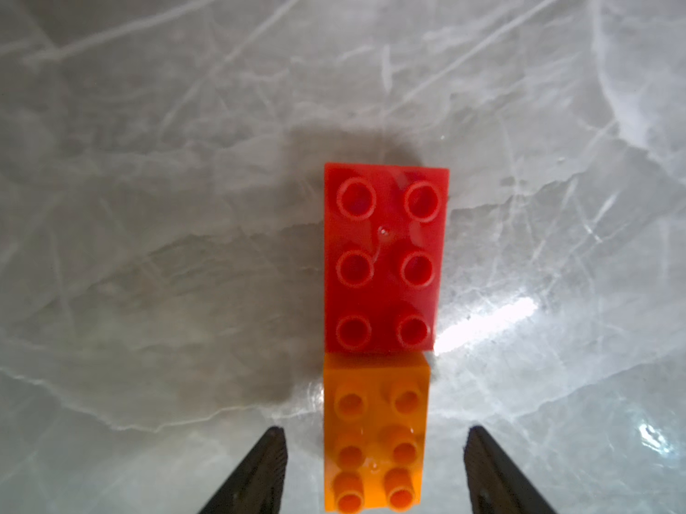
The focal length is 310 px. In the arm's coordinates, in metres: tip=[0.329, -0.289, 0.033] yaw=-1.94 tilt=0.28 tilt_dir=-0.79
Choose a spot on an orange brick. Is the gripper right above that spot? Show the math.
Orange brick: pixel (374, 444)
Where the gripper would land: (374, 447)
Error right in the picture ≈ 0.001 m
Error up in the picture ≈ 0.001 m
Picture right, in the arm's axes = (cos(yaw), sin(yaw)) = (cos(-1.94), sin(-1.94)) = (-0.361, -0.933)
Picture up, in the arm's axes = (-sin(yaw), cos(yaw)) = (0.933, -0.361)
Move = error right × picture right + error up × picture up = 0.001 × (-0.361, -0.933) + 0.001 × (0.933, -0.361) = (0.001, -0.001) m
Goal = tip + move = (0.329, -0.289) + (0.001, -0.001) = (0.330, -0.290) m
Length of the move = √(0.001² + (-0.001)²) = 0.001 m
Lined up (within 0.02 m)? 0.001 < 0.02, so yes
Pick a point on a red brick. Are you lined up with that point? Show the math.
Red brick: pixel (387, 257)
Where the gripper would land: (374, 447)
Error right in the picture ≈ 0.003 m
Error up in the picture ≈ 0.056 m
Picture right, in the arm's axes = (cos(yaw), sin(yaw)) = (cos(-1.94), sin(-1.94)) = (-0.361, -0.933)
Picture up, in the arm's axes = (-sin(yaw), cos(yaw)) = (0.933, -0.361)
Move = error right × picture right + error up × picture up = 0.003 × (-0.361, -0.933) + 0.056 × (0.933, -0.361) = (0.051, -0.023) m
Goal = tip + move = (0.329, -0.289) + (0.051, -0.023) = (0.380, -0.312) m
Length of the move = √(0.051² + (-0.023)²) = 0.056 m
Lined up (within 0.02 m)? 0.056 ≥ 0.02, so no
